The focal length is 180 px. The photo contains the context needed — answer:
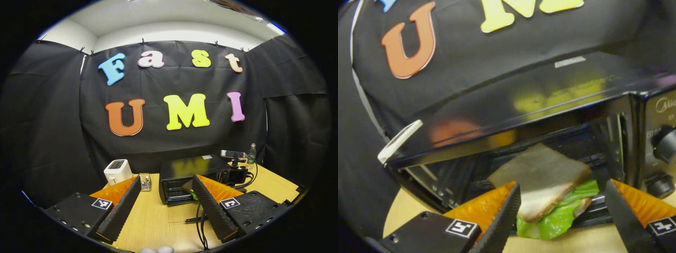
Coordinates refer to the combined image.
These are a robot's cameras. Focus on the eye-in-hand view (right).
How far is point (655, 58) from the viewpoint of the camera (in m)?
0.383

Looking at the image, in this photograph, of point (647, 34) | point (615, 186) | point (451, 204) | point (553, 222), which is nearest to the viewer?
point (615, 186)

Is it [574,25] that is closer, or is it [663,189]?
[663,189]

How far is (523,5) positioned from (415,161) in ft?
1.801

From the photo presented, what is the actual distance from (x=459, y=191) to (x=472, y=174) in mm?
58

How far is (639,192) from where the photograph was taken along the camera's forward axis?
92 mm

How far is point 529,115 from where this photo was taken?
0.416 feet

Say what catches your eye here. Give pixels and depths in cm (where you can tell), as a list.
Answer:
- sandwich (546,189)
- control panel (666,135): 9.0 cm

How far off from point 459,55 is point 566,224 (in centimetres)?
58.0

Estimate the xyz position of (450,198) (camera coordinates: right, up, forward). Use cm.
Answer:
(-9.1, -11.8, 22.6)

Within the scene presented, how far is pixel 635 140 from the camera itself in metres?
0.105

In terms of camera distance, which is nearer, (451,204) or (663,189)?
(663,189)

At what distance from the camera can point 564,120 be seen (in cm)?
11.1

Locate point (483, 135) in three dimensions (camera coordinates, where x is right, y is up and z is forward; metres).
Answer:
(-0.018, -0.007, 0.132)

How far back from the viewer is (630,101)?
94 millimetres

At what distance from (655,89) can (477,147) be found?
5.64 inches

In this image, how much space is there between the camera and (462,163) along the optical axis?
29.2 cm

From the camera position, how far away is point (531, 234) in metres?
0.181
